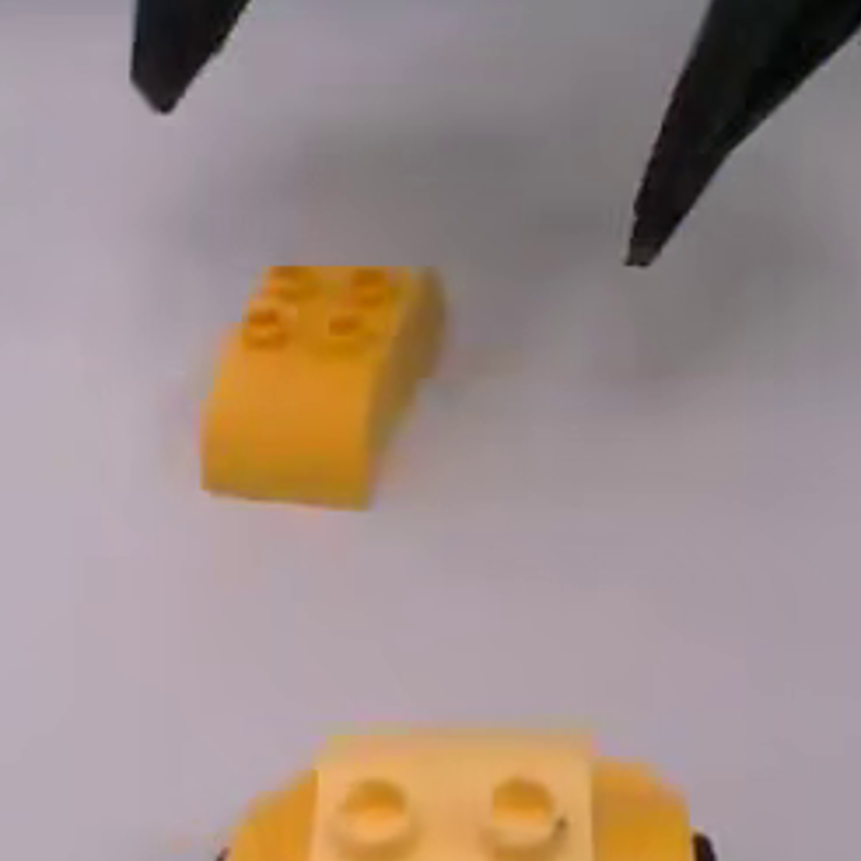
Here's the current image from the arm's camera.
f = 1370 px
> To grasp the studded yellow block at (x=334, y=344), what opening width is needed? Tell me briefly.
3.4cm
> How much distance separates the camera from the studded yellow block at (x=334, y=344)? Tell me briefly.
Close to 24.9cm.
